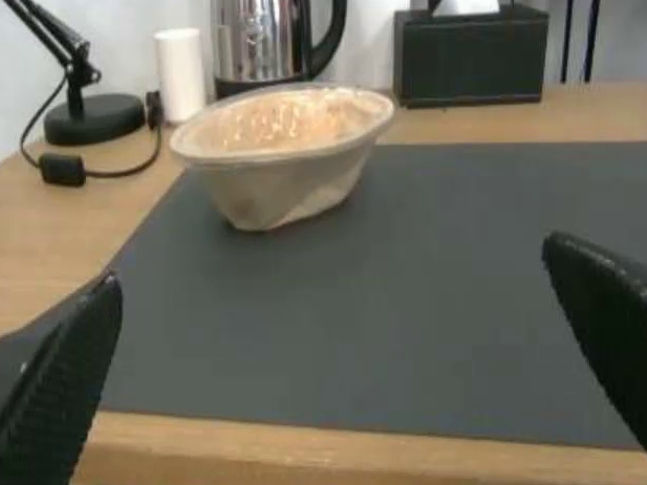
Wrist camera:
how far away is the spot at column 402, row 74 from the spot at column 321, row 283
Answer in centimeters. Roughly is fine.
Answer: ~44 centimeters
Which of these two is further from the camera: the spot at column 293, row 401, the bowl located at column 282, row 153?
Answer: The bowl located at column 282, row 153
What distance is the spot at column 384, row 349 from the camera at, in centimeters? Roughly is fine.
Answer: ~29 centimeters
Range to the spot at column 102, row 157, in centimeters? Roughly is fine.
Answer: ~62 centimeters
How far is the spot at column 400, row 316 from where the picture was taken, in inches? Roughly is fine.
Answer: ~13 inches
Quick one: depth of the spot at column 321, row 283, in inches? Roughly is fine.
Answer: ~14 inches
